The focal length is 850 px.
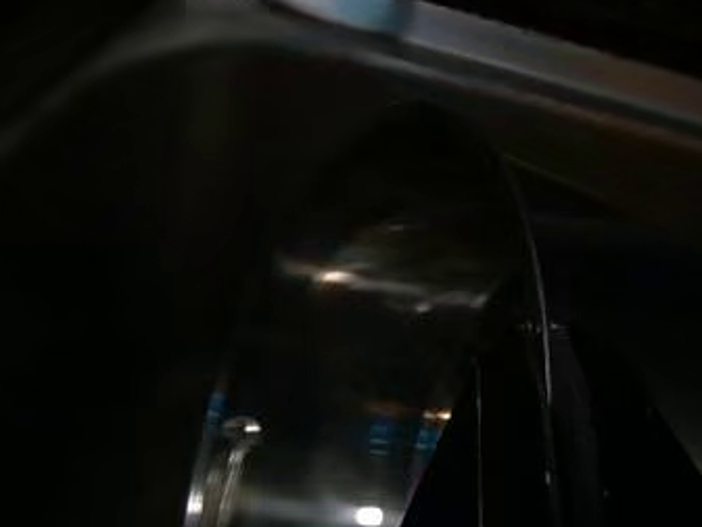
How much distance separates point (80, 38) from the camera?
0.974 feet

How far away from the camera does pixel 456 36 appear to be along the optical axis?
33.3 cm

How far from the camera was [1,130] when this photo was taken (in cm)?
25.9

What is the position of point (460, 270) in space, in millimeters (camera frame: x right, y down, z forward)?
(25, 2, 194)

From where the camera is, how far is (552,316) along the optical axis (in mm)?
94

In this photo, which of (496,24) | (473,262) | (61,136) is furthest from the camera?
(496,24)

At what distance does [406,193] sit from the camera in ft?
0.644

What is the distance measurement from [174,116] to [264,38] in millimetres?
45

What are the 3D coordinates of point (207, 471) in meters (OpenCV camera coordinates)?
(-0.033, 0.048, 0.206)

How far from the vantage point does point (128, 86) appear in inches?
11.94

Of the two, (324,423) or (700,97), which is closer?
(324,423)

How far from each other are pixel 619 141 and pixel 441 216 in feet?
0.553

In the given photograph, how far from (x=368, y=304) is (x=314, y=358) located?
1.8 centimetres

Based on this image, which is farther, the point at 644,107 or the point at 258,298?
the point at 644,107

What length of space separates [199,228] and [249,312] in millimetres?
143

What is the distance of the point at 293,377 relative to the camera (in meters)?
0.207

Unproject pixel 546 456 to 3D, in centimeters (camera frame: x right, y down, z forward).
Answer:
(1.8, 1.8, 7.7)

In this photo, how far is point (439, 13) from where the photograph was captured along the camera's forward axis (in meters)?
0.336

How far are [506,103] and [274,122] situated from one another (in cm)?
9.3

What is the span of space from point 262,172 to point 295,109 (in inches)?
1.14

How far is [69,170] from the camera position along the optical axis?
28.9cm

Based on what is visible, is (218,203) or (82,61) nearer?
(82,61)

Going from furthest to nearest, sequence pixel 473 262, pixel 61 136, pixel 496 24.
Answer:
pixel 496 24 > pixel 61 136 > pixel 473 262
